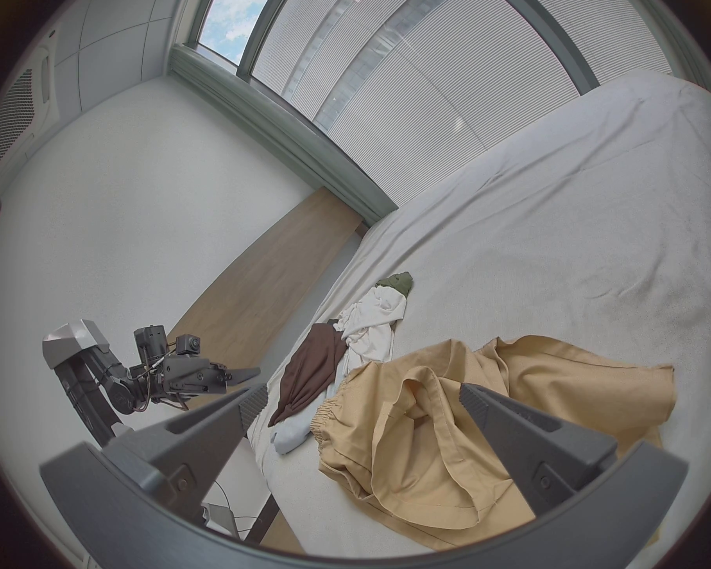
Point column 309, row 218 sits 122 centimeters from the camera.
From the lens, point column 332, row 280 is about 122 centimeters away.
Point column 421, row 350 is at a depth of 27 centimeters.
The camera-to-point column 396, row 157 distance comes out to 112 centimeters.
